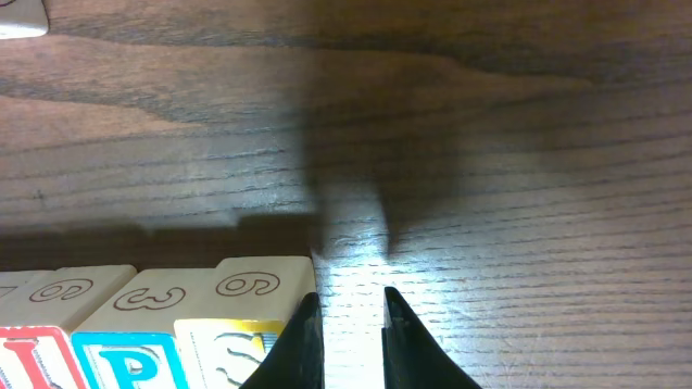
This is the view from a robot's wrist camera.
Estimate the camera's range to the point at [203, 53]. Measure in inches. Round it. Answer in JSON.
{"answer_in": 4}

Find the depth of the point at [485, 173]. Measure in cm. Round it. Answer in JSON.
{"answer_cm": 10}

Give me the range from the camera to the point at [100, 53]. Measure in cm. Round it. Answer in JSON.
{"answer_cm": 10}

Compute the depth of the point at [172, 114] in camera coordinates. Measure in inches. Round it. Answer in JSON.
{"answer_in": 4}

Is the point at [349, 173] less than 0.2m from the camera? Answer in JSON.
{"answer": true}

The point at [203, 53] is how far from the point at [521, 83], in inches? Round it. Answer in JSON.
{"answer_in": 3}

